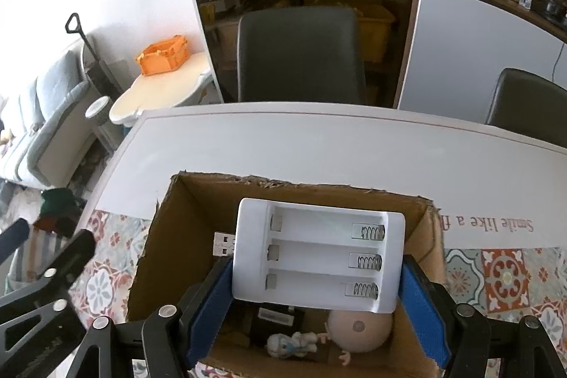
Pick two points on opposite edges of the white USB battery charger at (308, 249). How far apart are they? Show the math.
Actual span ≈ 4.7 cm
Edges: (302, 307), (313, 205)
Span in pixels = √((313 - 302)² + (307 - 205)²) = 103 px
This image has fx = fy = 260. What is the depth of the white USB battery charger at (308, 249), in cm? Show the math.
Depth = focal length × actual span / span in pixels = 260 × 4.7 / 103 = 11.9 cm
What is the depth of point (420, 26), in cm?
67.4
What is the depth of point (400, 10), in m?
0.776
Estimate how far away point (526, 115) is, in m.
0.444
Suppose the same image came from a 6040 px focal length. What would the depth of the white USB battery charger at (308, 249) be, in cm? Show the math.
Depth = focal length × actual span / span in pixels = 6040 × 4.7 / 103 = 275.6 cm
